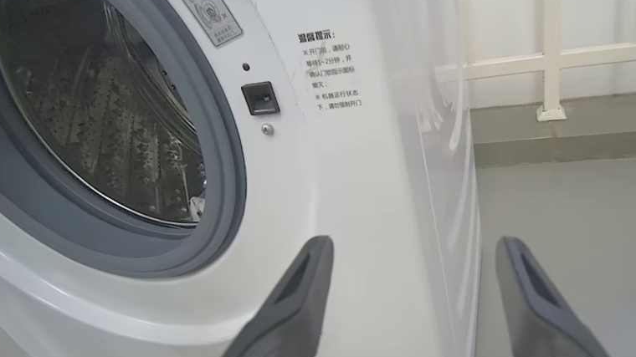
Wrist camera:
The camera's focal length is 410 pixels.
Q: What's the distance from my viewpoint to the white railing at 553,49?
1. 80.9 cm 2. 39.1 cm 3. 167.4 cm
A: 1. 80.9 cm
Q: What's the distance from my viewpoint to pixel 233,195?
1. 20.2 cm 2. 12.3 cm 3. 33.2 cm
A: 3. 33.2 cm
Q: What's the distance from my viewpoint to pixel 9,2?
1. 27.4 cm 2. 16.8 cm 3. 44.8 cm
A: 3. 44.8 cm
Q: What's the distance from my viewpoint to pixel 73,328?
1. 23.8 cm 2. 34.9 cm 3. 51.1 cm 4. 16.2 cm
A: 3. 51.1 cm
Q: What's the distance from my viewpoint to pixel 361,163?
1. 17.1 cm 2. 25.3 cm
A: 2. 25.3 cm
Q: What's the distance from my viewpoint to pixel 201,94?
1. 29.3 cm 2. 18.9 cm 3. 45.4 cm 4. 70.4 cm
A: 1. 29.3 cm
